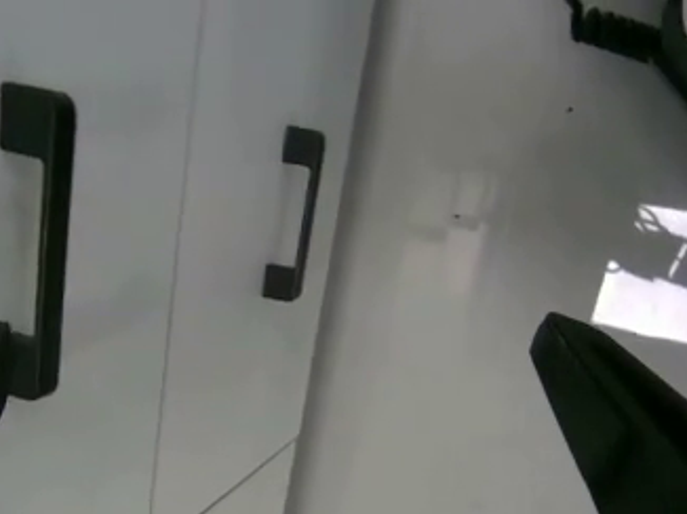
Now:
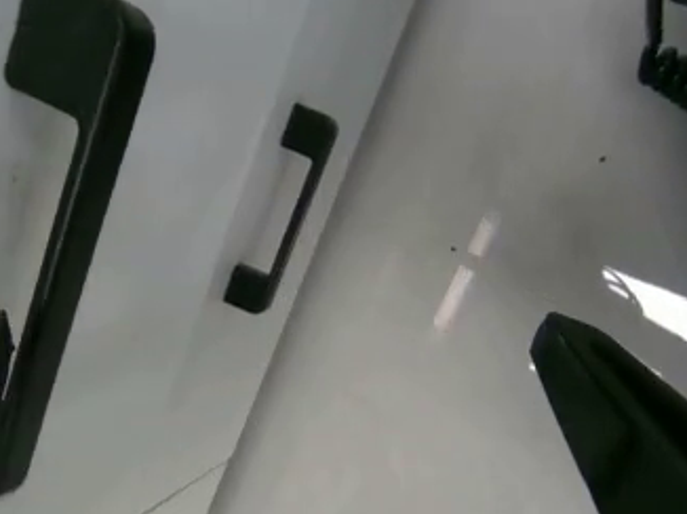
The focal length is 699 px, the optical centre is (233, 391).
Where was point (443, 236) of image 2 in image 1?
[447, 206]
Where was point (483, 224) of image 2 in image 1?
[483, 185]
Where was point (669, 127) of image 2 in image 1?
[622, 69]
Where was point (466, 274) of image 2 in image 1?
[476, 237]
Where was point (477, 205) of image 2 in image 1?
[471, 175]
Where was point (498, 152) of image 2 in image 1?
[479, 126]
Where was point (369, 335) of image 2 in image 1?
[403, 308]
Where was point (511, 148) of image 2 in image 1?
[489, 120]
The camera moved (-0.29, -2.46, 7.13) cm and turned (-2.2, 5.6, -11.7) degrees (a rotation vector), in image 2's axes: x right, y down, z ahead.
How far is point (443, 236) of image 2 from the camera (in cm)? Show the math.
In image 1: (447, 206)
Lens distortion: small
Without the rotation = (447, 206) rotated by (2.2, -5.6, 11.7) degrees = (411, 222)
Parallax in x = 411 - 443 = -32 px
Pixels from centre = 411 - 233 = 178 px
Depth = (focal length · move right - pixels from centre · move ahead) / parallax = (699 · (-0.29) - 178 · 7.13) / (-32) = (-202.71 - 1269.14) / (-32) = -1471.85 / (-32) = 46.0 cm
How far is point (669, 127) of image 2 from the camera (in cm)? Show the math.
In image 1: (622, 69)
Lens distortion: small
Without the rotation = (622, 69) rotated by (2.2, -5.6, 11.7) degrees = (599, 130)
Parallax in x = 599 - 669 = -70 px
Pixels from centre = 599 - 233 = 366 px
Depth = (focal length · move right - pixels from centre · move ahead) / parallax = (699 · (-0.29) - 366 · 7.13) / (-70) = (-202.71 - 2609.58) / (-70) = -2812.29 / (-70) = 40.2 cm
